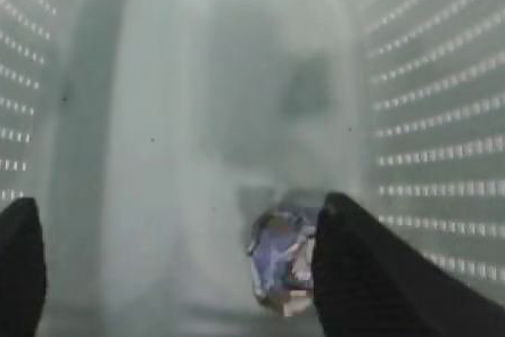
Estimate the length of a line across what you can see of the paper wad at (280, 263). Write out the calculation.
Actual size ≈ 4.0 cm
Endpoints: (276, 312), (286, 201)
Size in pixels = √((286 - 276)² + (312 - 201)²) = 111 px
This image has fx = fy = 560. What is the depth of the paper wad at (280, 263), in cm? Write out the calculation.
Distance from the camera = focal length × actual size / size in pixels = 560 × 4.0 / 111 = 20.2 cm
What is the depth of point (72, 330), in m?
0.208
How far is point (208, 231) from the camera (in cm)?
21.4
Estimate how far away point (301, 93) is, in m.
0.223
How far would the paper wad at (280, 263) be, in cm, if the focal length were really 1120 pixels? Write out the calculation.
Distance from the camera = focal length × actual size / size in pixels = 1120 × 4.0 / 111 = 40.4 cm
